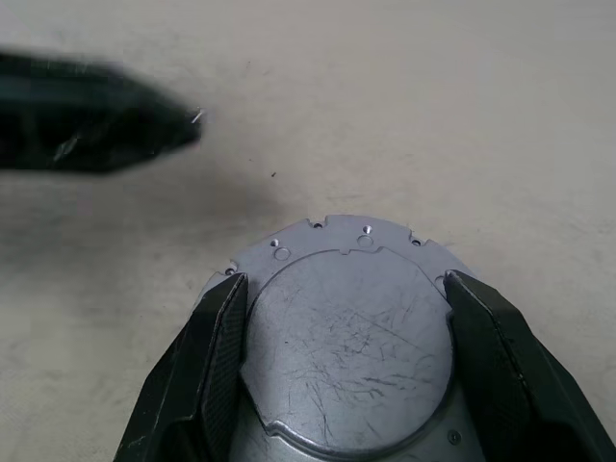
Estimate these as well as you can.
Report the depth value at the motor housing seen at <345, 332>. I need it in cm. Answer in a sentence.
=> From where the picture was taken, the motor housing seen at <345, 332> is about 9.4 cm away.
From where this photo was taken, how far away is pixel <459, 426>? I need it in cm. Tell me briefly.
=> The image puts pixel <459, 426> at a depth of 8.2 cm.
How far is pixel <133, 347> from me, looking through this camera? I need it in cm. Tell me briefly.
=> The depth of pixel <133, 347> is 11.5 cm.
